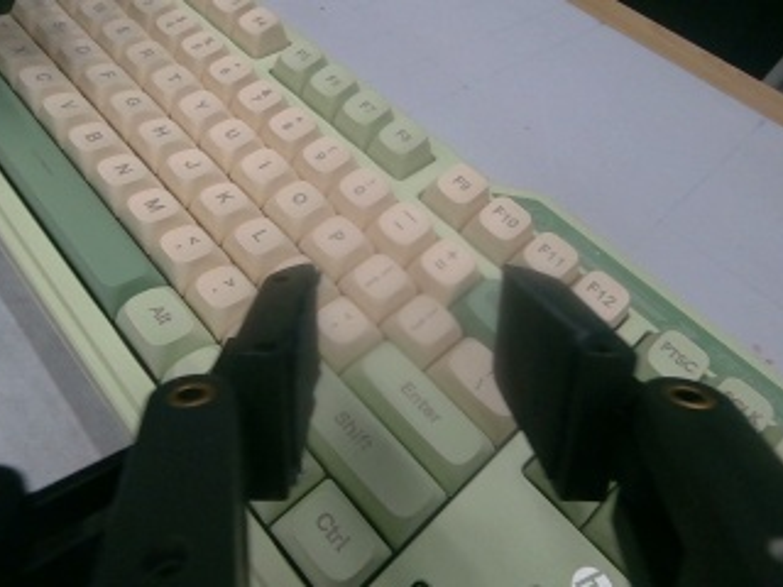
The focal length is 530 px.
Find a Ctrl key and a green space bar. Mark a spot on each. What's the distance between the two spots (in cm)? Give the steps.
Ctrl key: pixel (329, 539), depth: about 11.5 cm
Green space bar: pixel (108, 262), depth: about 14.9 cm
Gap in the image plane: about 8.9 cm
Depth gap = 14.9 - 11.5 = 3.4 cm
Total distance = sqrt(gap in the image plane^2 + depth gap^2) = sqrt(8.9^2 + 3.4^2) = 9.5 cm
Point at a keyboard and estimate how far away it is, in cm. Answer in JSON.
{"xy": [177, 157], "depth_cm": 17.4}
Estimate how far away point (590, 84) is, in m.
0.31
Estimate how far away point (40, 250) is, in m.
0.16
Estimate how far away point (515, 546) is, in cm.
12.5
